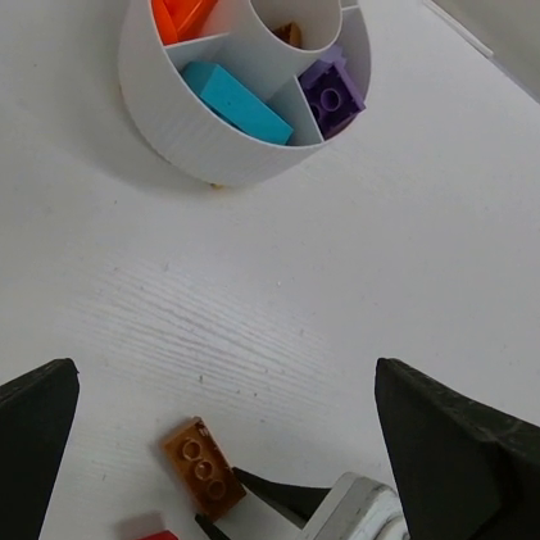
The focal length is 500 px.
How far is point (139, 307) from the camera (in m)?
0.334
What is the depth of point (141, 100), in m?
0.301
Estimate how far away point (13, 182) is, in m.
0.306
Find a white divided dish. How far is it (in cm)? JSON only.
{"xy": [189, 135], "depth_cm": 29.0}
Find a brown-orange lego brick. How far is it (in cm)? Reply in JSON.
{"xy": [203, 468], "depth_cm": 33.5}
